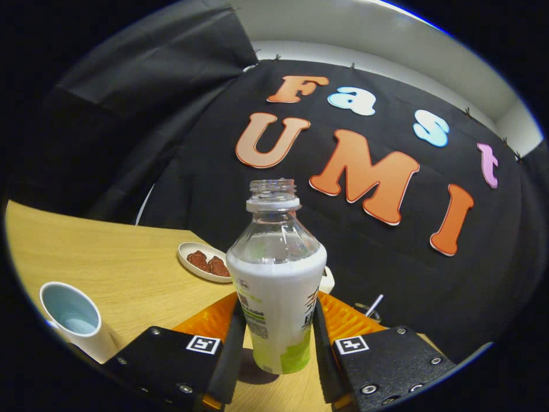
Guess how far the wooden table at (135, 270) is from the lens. 29.3 cm
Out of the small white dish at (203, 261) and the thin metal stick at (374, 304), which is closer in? the thin metal stick
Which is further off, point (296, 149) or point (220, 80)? point (220, 80)
